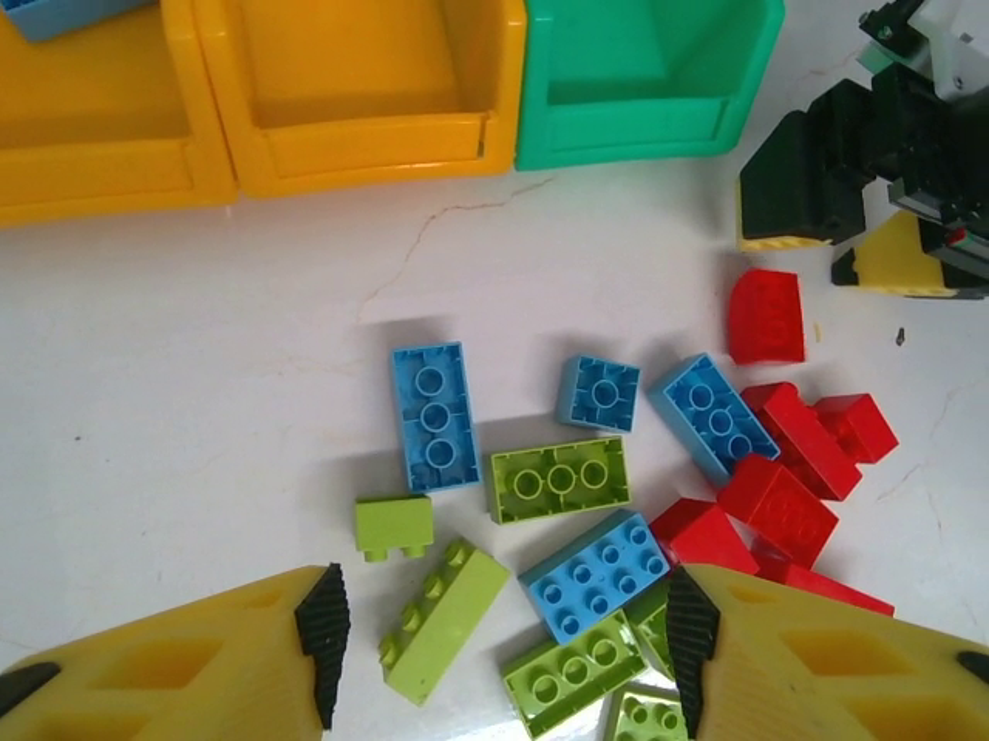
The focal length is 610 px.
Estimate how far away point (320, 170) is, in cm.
25.6
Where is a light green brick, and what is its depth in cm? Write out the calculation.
Position in the image: (444, 619)
Edges: (392, 687), (484, 552)
Size in pixels = sqrt((484 - 392)^2 + (687 - 552)^2) = 163 px
True size: about 6.4 cm
Depth = focal length * true size / size in pixels = 610 * 6.4 / 163 = 24.0 cm
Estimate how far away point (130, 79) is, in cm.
27.3
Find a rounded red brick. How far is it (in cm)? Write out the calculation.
Position in the image: (767, 314)
Edges: (763, 268), (767, 362)
Size in pixels = sqrt((767 - 763)^2 + (362 - 268)^2) = 94 px
True size: about 4.8 cm
Depth = focal length * true size / size in pixels = 610 * 4.8 / 94 = 31.1 cm
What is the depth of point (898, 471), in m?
0.34
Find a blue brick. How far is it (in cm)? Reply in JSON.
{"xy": [600, 575], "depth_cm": 27.7}
